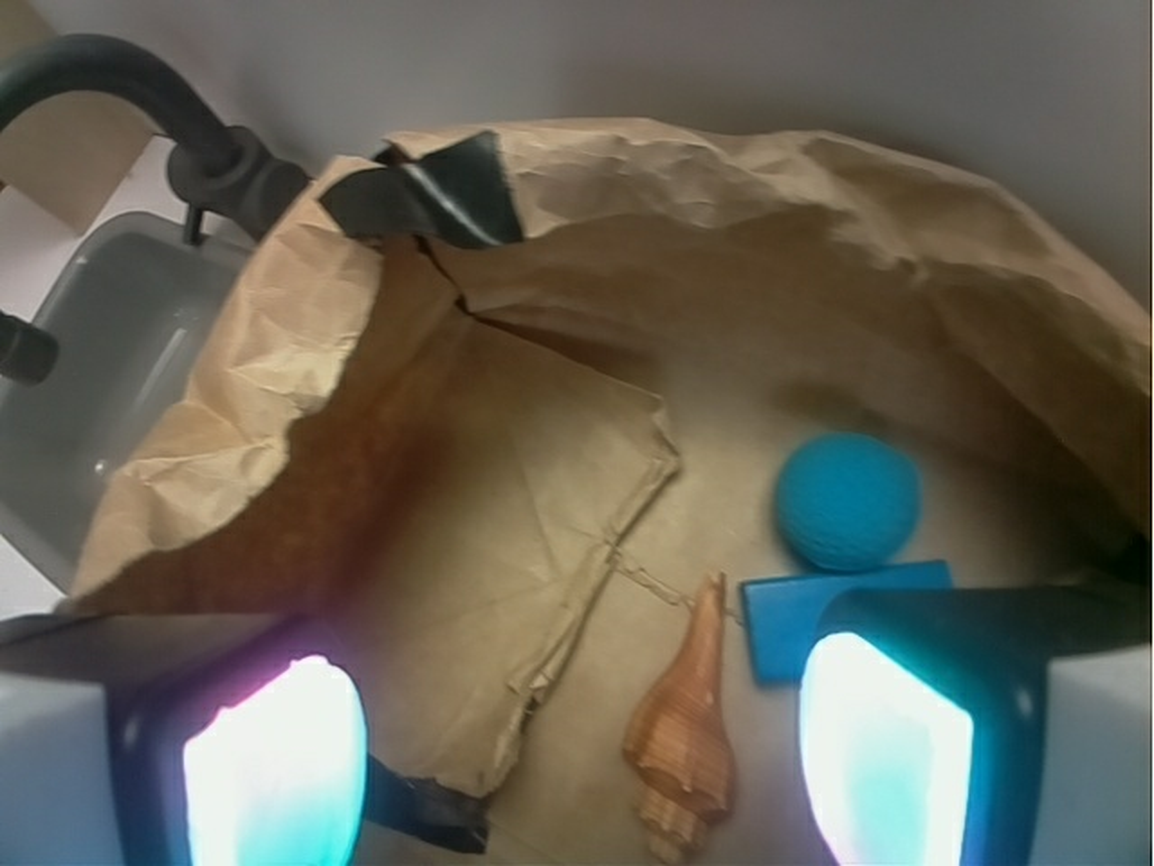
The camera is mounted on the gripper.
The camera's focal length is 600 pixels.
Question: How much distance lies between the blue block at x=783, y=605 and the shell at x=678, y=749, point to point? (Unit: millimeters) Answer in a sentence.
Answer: The distance separating the blue block at x=783, y=605 and the shell at x=678, y=749 is roughly 51 mm.

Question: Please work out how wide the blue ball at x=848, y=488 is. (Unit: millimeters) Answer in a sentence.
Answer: To grasp the blue ball at x=848, y=488, the gripper must open about 40 mm.

